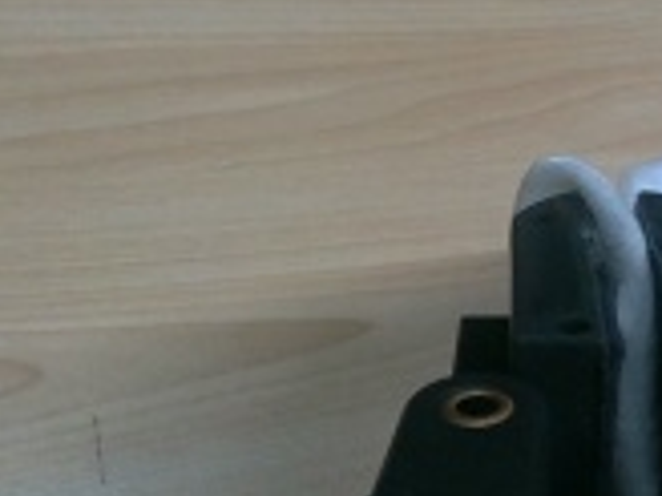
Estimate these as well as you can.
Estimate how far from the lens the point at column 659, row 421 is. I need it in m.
0.082 m
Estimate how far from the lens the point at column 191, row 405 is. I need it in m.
0.202 m
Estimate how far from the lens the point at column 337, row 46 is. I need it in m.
0.283 m
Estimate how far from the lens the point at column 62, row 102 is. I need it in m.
0.252 m
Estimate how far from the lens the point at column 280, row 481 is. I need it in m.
0.193 m
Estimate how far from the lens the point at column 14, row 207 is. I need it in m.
0.229 m
